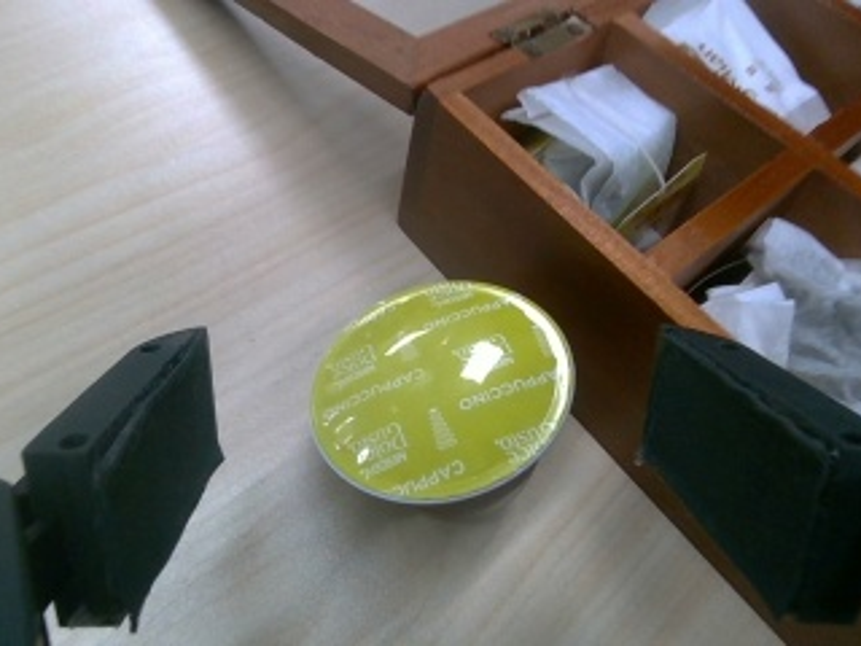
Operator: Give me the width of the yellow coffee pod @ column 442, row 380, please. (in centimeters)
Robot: 5.0 centimeters
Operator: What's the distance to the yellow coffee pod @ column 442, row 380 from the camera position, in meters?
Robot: 0.113 meters
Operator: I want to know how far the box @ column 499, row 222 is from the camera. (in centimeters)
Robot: 13.8 centimeters
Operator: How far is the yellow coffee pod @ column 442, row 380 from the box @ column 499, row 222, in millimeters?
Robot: 46 millimeters
